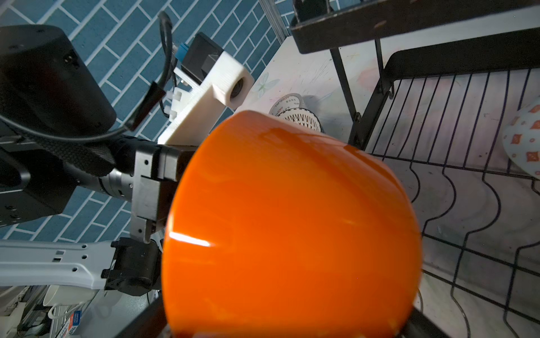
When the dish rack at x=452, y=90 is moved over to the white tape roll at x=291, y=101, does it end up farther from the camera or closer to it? Farther.
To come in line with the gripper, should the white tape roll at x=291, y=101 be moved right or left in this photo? Left.
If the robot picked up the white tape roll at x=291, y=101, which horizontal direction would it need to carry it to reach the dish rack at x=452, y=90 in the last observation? Right.
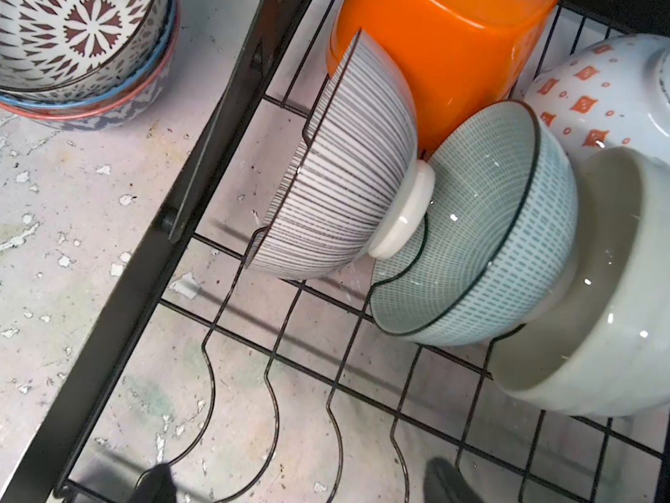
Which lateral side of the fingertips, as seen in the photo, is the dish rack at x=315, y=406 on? Right.
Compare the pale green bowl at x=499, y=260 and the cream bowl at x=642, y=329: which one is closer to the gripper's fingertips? The pale green bowl.
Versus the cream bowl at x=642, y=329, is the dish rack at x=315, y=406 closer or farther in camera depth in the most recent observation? Farther.
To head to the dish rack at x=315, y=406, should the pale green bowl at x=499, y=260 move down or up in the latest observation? Down.
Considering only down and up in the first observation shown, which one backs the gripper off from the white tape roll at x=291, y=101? Down.
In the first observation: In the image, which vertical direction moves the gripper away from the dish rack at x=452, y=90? Down.
